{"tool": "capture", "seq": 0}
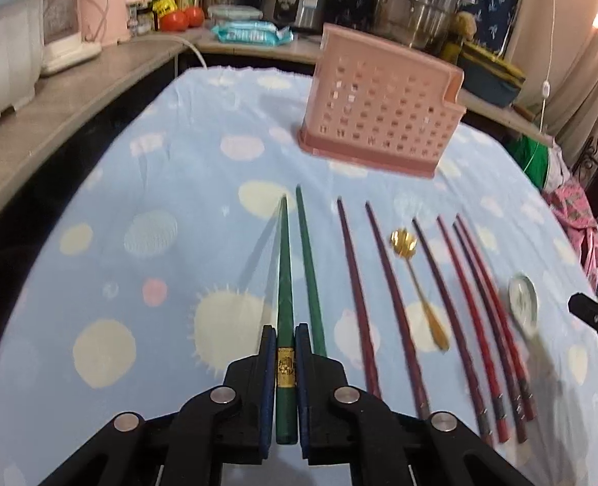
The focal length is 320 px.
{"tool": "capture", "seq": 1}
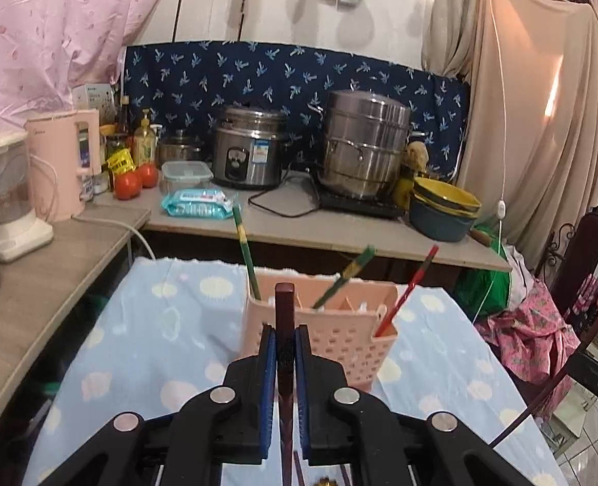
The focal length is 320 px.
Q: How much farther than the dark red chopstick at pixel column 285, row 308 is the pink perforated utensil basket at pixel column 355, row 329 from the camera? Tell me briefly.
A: About 21.3 cm.
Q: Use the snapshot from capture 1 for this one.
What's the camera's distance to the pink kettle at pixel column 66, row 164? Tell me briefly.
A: 54.1 cm from the camera.
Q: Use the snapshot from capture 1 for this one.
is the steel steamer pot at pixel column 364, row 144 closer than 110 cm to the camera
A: Yep.
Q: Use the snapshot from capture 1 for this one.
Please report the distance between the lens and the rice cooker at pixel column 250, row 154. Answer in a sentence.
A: The camera is 94.5 cm from the rice cooker at pixel column 250, row 154.
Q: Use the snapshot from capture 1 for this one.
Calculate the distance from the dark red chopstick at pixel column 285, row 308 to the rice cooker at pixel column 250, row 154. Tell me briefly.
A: Straight line: 89.3 cm.
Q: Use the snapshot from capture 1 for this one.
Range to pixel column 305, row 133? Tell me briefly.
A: Depth: 122.2 cm.
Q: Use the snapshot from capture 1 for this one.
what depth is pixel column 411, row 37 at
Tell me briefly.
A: Maybe 114.0 cm.
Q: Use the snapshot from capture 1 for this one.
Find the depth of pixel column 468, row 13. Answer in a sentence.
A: That's 92.3 cm.
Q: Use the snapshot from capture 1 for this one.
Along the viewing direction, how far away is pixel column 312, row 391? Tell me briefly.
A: Approximately 7.9 cm.
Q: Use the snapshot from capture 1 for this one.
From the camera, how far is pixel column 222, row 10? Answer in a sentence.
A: I'd say 103.9 cm.
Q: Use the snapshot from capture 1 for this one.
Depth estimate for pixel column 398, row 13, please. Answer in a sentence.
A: The depth is 108.6 cm.
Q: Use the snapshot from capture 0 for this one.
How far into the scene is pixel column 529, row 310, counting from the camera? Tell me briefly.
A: Maybe 26.3 cm.
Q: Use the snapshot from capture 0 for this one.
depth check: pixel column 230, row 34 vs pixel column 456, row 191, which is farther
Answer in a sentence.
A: Pixel column 230, row 34 is further.
